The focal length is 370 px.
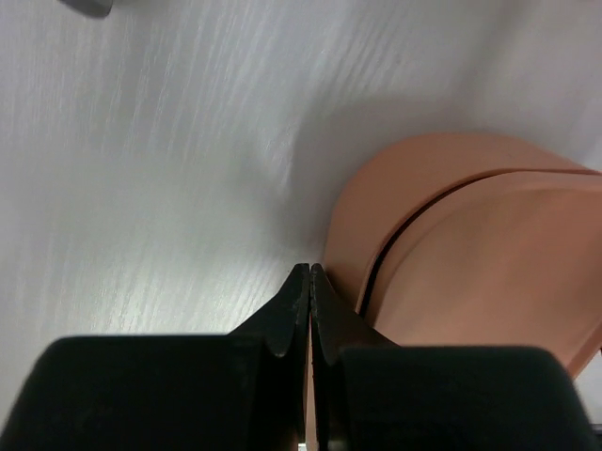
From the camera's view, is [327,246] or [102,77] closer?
[102,77]

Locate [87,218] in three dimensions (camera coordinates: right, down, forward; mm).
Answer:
(-75, -3, 125)

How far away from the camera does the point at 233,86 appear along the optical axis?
0.115 metres

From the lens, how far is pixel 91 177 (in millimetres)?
118

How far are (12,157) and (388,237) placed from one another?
115 mm

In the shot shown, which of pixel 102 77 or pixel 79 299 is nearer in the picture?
pixel 102 77

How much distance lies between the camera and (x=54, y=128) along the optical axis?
0.354ft

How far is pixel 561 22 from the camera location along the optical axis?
13.0 centimetres

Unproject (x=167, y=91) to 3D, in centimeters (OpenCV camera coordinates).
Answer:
(-4.2, -4.1, 11.1)

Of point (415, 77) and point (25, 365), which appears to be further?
point (25, 365)

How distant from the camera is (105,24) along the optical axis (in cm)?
9.8

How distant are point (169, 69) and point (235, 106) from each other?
0.072 feet

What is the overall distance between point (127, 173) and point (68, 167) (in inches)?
0.68

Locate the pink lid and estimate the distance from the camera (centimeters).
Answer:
(469, 272), 12.6 centimeters

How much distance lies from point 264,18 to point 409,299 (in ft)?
0.329

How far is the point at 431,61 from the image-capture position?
126 millimetres

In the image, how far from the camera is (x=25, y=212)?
0.119 meters

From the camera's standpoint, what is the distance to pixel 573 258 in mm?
130
